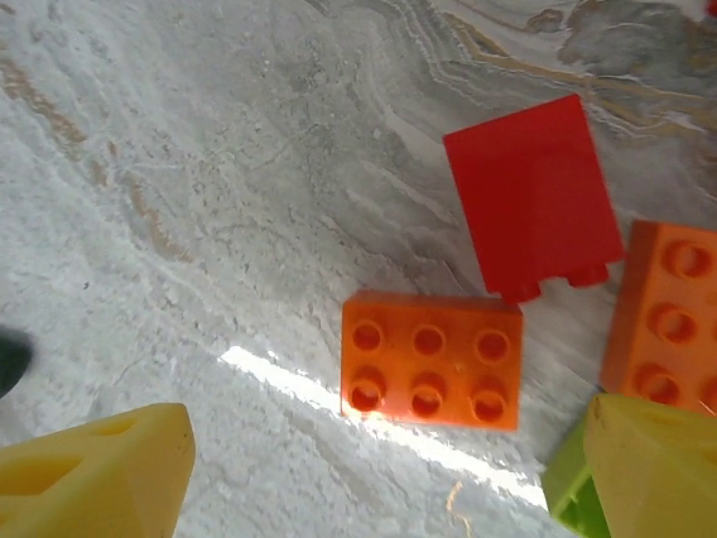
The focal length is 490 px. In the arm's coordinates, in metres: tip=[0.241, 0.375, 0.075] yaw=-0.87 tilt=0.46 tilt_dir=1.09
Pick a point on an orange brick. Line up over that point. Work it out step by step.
Orange brick: pixel (432, 374)
Going straight down, the gripper lands at: (414, 365)
Gap right in the picture: about 0.005 m
Gap up in the picture: about -0.002 m
Picture right, in the arm's axes = (cos(yaw), sin(yaw)) = (cos(-0.87), sin(-0.87)) = (0.645, -0.764)
Picture up, in the arm's axes = (-sin(yaw), cos(yaw)) = (0.764, 0.645)
Move = gap right * picture right + gap up * picture up = 0.005 * (0.645, -0.764) + (-0.002) * (0.764, 0.645) = (0.002, -0.005) m
Goal = tip + move = (0.241, 0.375) + (0.002, -0.005) = (0.243, 0.370) m
Distance to move = sqrt(0.002^2 + (-0.005)^2) = 0.005 m
Lined up already (within 0.02 m)? 0.005 < 0.02, so yes
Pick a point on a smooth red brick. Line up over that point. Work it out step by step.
Smooth red brick: pixel (533, 195)
Going straight down, the gripper lands at: (414, 365)
Gap right in the picture: about 0.030 m
Gap up in the picture: about 0.044 m
Picture right, in the arm's axes = (cos(yaw), sin(yaw)) = (cos(-0.87), sin(-0.87)) = (0.645, -0.764)
Picture up, in the arm's axes = (-sin(yaw), cos(yaw)) = (0.764, 0.645)
Move = gap right * picture right + gap up * picture up = 0.030 * (0.645, -0.764) + 0.044 * (0.764, 0.645) = (0.053, 0.005) m
Goal = tip + move = (0.241, 0.375) + (0.053, 0.005) = (0.294, 0.380) m
Distance to move = sqrt(0.053^2 + 0.005^2) = 0.053 m
Lined up already (within 0.02 m)? 0.053 >= 0.02, so no
